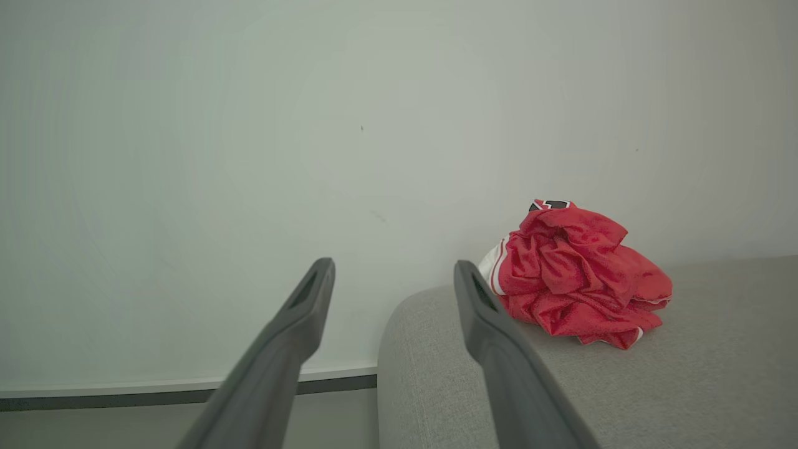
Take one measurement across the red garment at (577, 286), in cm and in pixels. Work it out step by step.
Real span ~ 13.9 cm
Endpoints: (559, 335), (605, 217)
Apparent span = sqrt((605 - 559)**2 + (335 - 217)**2) = 127 px
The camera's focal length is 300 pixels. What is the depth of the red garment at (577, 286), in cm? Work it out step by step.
Distance = focal length * real span / apparent span = 300 * 13.9 / 127 = 32.8 cm
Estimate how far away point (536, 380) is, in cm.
6.3
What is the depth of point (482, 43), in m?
0.506
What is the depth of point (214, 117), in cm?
50.7
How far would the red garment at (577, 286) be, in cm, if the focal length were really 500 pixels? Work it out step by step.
Distance = focal length * real span / apparent span = 500 * 13.9 / 127 = 54.7 cm
